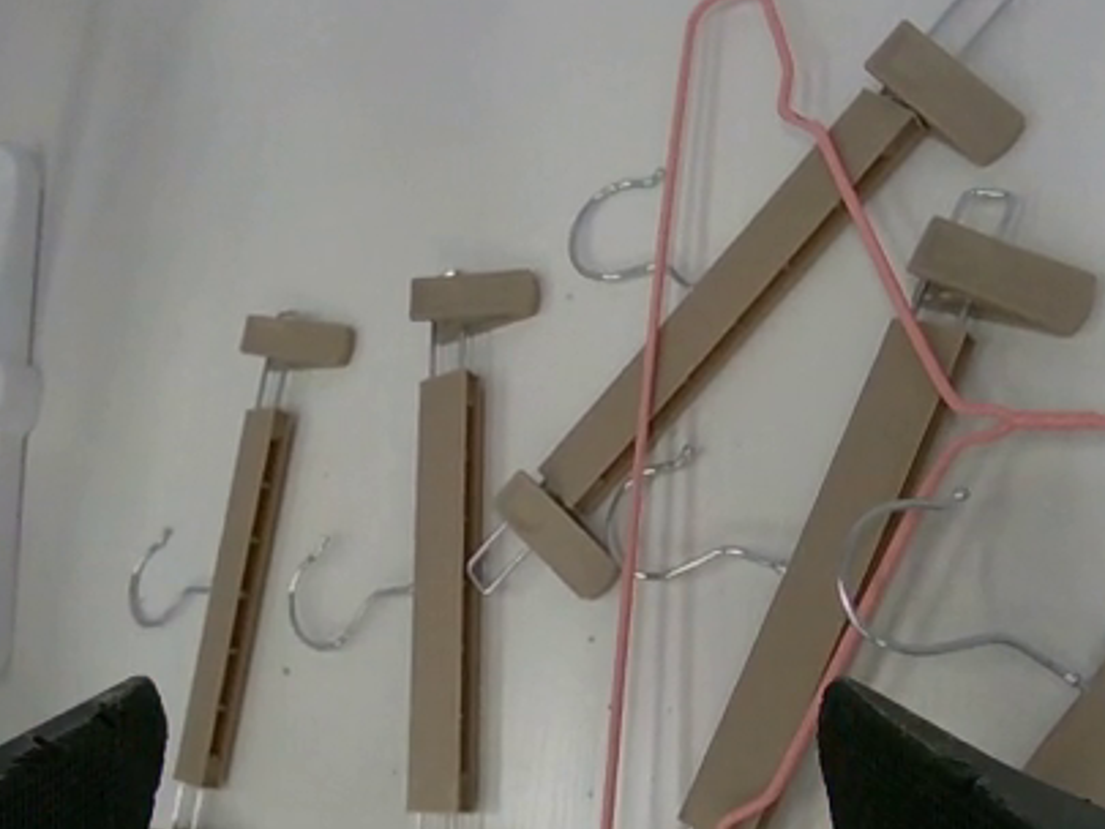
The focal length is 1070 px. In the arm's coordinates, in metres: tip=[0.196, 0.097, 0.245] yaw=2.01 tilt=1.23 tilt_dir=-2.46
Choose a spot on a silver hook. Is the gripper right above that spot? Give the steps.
Silver hook: pixel (899, 505)
Where the gripper would land: (909, 789)
Offset right in the picture ≈ 0.014 m
Offset up in the picture ≈ 0.082 m
Picture right, in the arm's axes = (cos(yaw), sin(yaw)) = (cos(2.01), sin(2.01)) = (-0.425, 0.905)
Picture up, in the arm's axes = (-sin(yaw), cos(yaw)) = (-0.905, -0.425)
Move = offset right · picture right + offset up · picture up = 0.014 · (-0.425, 0.905) + 0.082 · (-0.905, -0.425) = (-0.080, -0.022) m
Goal = tip + move = (0.196, 0.097) + (-0.080, -0.022) = (0.116, 0.075) m
Distance to move = √((-0.080)² + (-0.022)²) = 0.083 m
Lined up (within 0.02 m)? 0.083 ≥ 0.02, so no
